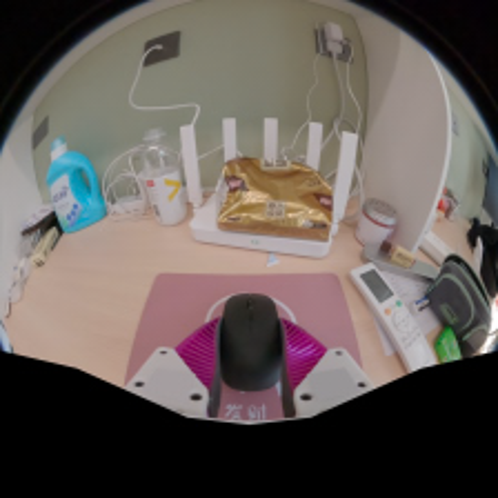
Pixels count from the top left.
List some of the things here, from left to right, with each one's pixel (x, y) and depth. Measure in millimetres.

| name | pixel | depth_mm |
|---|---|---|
| clear plastic bottle | [161, 174] | 285 |
| pink mouse pad | [176, 305] | 226 |
| white wifi router | [203, 225] | 298 |
| gold foil snack bag | [281, 201] | 254 |
| white jar | [376, 223] | 261 |

